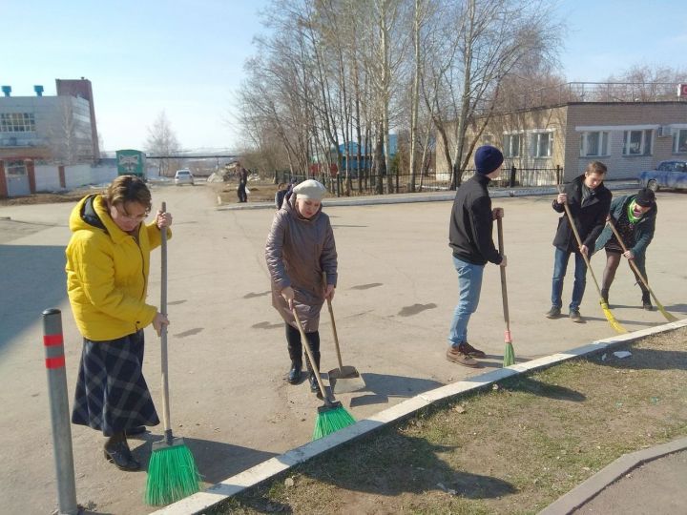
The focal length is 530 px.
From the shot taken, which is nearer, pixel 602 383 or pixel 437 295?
pixel 602 383

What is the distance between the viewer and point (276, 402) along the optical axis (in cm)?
402

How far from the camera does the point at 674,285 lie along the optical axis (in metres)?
7.31

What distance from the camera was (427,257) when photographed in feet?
31.9

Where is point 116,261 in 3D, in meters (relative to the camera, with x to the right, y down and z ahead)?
(-1.25, 0.02, 2.91)

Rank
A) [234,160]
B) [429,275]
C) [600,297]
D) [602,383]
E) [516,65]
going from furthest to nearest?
[234,160] → [516,65] → [429,275] → [600,297] → [602,383]

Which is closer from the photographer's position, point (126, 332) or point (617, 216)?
point (126, 332)

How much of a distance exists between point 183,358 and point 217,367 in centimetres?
45

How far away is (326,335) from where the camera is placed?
218 inches

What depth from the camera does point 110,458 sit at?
3.26 m

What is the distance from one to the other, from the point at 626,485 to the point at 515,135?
30.8 m

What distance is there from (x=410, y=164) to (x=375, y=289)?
2054cm

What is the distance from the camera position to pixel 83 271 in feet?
9.20

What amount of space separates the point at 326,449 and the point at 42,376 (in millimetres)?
2957

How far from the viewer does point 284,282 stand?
3.77 metres

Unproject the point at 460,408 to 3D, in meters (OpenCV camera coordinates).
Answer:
(0.82, 1.06, 3.72)

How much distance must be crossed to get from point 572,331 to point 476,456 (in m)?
2.87

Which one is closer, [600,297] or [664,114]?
[600,297]

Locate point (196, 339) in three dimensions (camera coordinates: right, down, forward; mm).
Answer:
(-1544, 864, 5531)

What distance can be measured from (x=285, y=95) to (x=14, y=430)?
2551 cm

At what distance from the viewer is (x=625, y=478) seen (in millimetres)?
2938

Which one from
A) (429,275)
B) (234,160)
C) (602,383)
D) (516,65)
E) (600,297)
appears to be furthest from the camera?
(234,160)

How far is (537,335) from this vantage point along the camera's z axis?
214 inches
